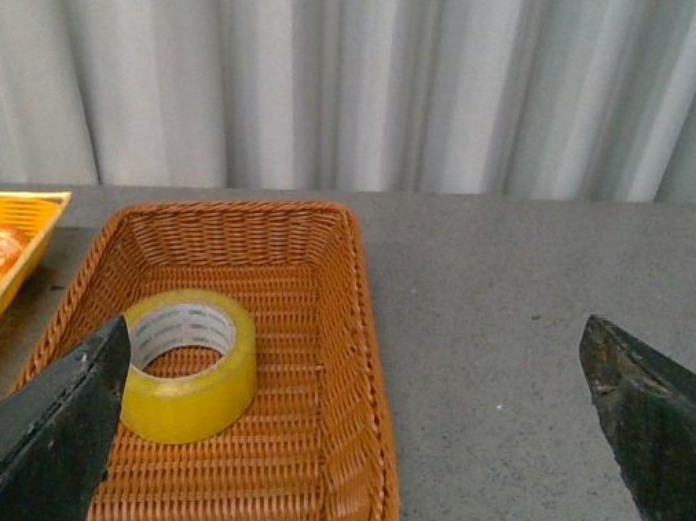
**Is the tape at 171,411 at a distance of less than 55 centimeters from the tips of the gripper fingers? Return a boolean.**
true

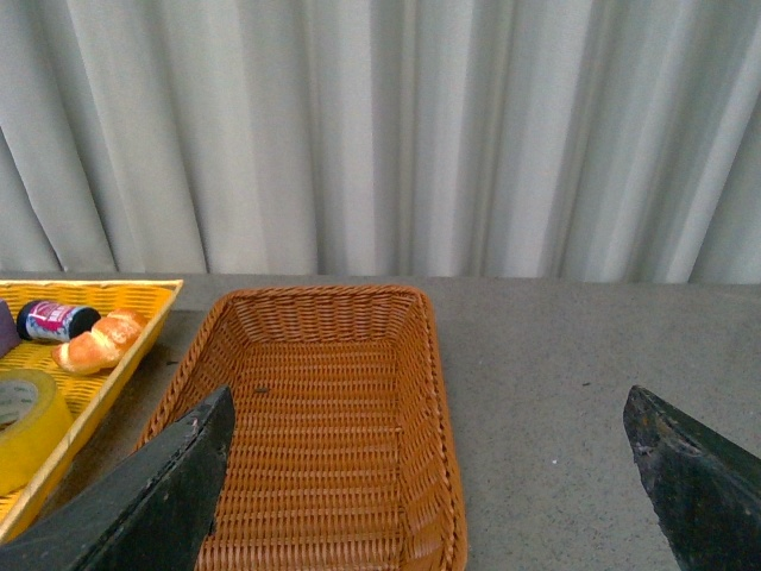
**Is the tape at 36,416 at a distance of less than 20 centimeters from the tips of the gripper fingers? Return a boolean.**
false

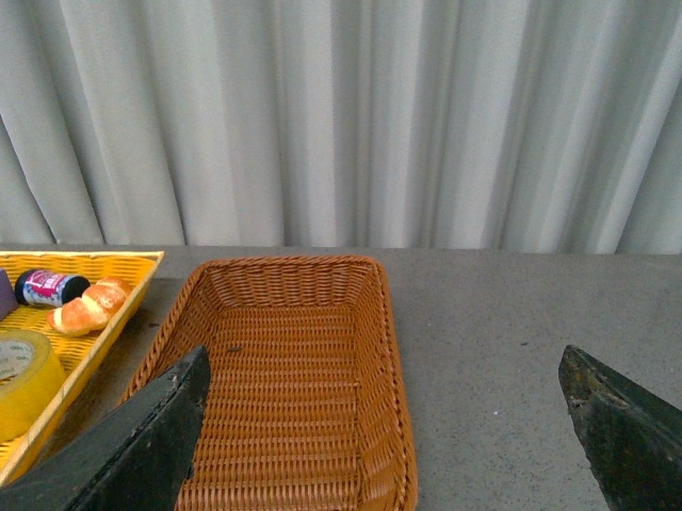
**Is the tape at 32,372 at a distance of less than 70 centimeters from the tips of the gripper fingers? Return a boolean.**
true

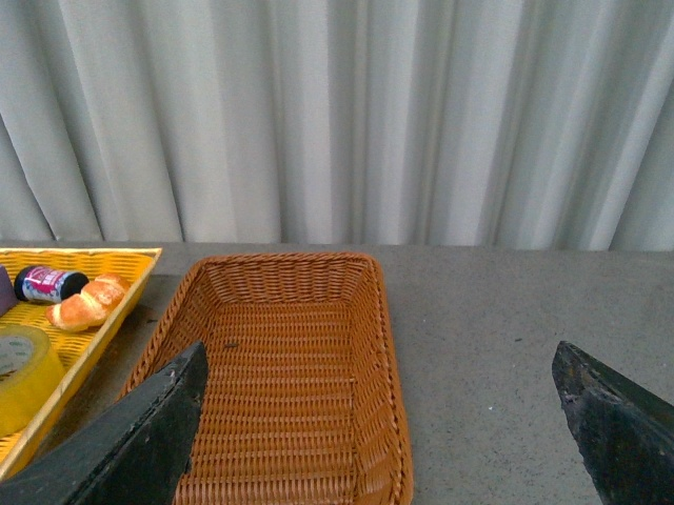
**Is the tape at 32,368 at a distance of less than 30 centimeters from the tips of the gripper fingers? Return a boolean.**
false

